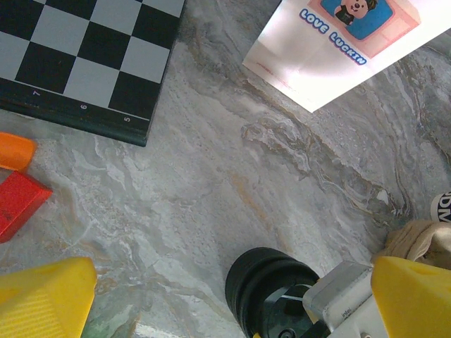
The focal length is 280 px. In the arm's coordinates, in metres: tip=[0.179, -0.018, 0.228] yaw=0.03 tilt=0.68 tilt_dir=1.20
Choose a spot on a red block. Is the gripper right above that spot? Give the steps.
Red block: at (17, 203)
Spot straight below the gripper: (172, 234)
Gap right in the picture ≈ -0.138 m
Gap up in the picture ≈ 0.030 m
Picture right, in the arm's axes = (cos(yaw), sin(yaw)) = (cos(0.03), sin(0.03)) = (1.000, 0.030)
Picture up, in the arm's axes = (-sin(yaw), cos(yaw)) = (-0.030, 1.000)
Move = gap right × picture right + gap up × picture up = -0.138 × (1.000, 0.030) + 0.030 × (-0.030, 1.000) = (-0.139, 0.026) m
Goal = tip + move = (0.179, -0.018) + (-0.139, 0.026) = (0.040, 0.008) m
Length of the move = √((-0.139)² + 0.026²) = 0.141 m
Lined up (within 0.02 m)? 0.141 ≥ 0.02, so no
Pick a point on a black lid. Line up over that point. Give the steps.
Black lid: at (262, 278)
Spot straight below the gripper: (172, 234)
Gap right in the picture ≈ 0.078 m
Gap up in the picture ≈ -0.038 m
Picture right, in the arm's axes = (cos(yaw), sin(yaw)) = (cos(0.03), sin(0.03)) = (1.000, 0.030)
Picture up, in the arm's axes = (-sin(yaw), cos(yaw)) = (-0.030, 1.000)
Move = gap right × picture right + gap up × picture up = 0.078 × (1.000, 0.030) + (-0.038) × (-0.030, 1.000) = (0.079, -0.036) m
Goal = tip + move = (0.179, -0.018) + (0.079, -0.036) = (0.258, -0.054) m
Length of the move = √(0.079² + (-0.036)²) = 0.087 m
Lined up before the move (within 0.02 m)? 0.087 ≥ 0.02, so no
